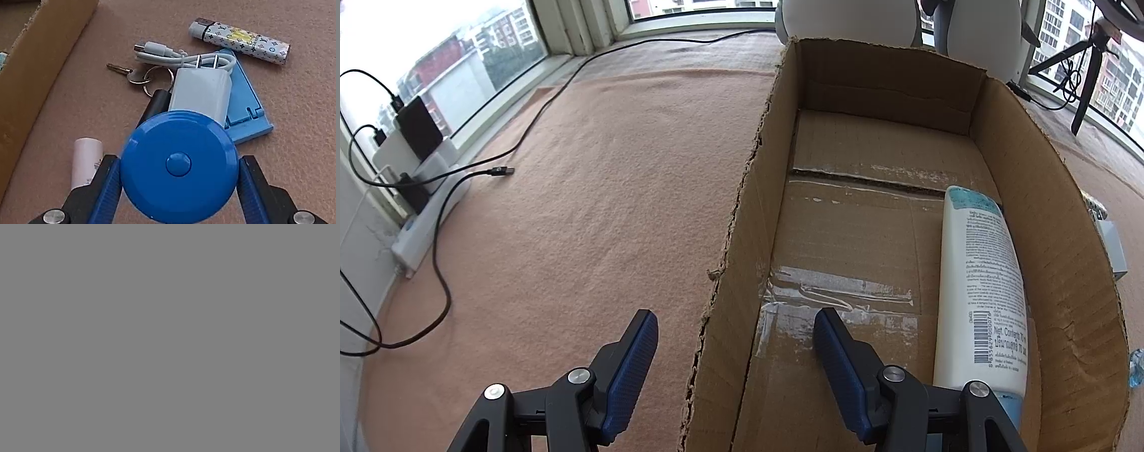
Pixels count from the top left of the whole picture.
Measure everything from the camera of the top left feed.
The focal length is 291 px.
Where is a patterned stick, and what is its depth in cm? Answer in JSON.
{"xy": [240, 43], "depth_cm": 21.7}
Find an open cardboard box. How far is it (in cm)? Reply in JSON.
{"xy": [45, 52], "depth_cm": 20.4}
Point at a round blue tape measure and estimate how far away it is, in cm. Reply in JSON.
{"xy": [179, 170], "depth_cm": 10.4}
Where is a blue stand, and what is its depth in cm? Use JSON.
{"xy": [245, 109], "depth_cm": 19.4}
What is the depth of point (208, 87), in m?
0.181
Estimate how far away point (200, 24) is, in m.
0.234
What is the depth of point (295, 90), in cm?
20.2
